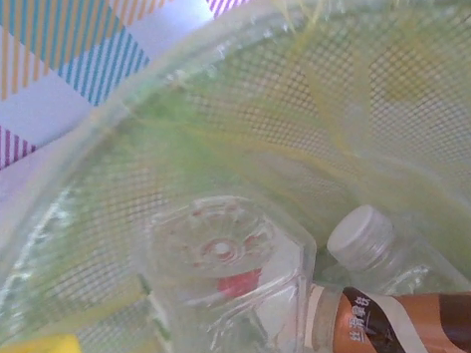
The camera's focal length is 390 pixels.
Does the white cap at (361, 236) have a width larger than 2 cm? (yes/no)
Yes.
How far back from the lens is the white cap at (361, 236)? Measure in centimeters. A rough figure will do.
The depth is 23 cm.
